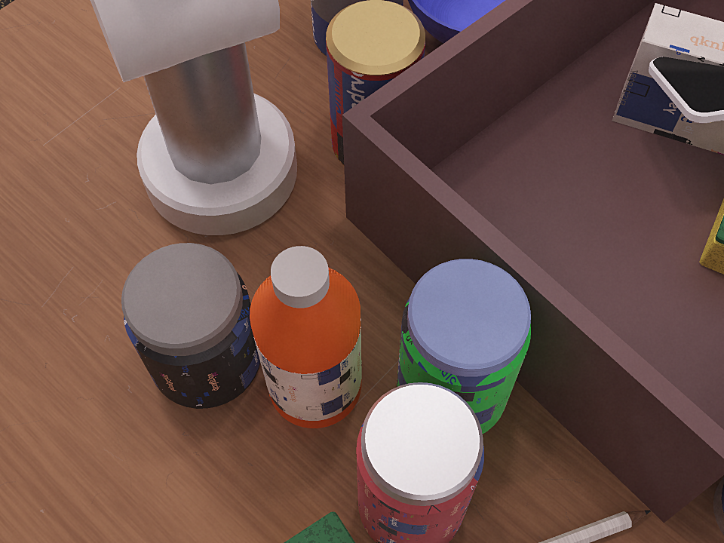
From the camera, how far is the jar at [466, 334]? Measure in m.

0.484

Which has the lower depth value, the bottle at [308, 338] or the surface at [536, 246]?

bottle at [308, 338]

How far off is the surface at [594, 218] from whoever took this picture? Measure in m.

0.659

Range to the surface at [523, 382]? Measure in m.

0.594

the surface at [627, 86] vs the surface at [300, 389], which is further away

surface at [627, 86]

Please estimate how far the bottle at [308, 338] lies from the surface at [536, 246]. Measure in m.

0.234

Does the surface at [115, 187] or the surface at [722, 489] sit farther from the camera?

surface at [115, 187]

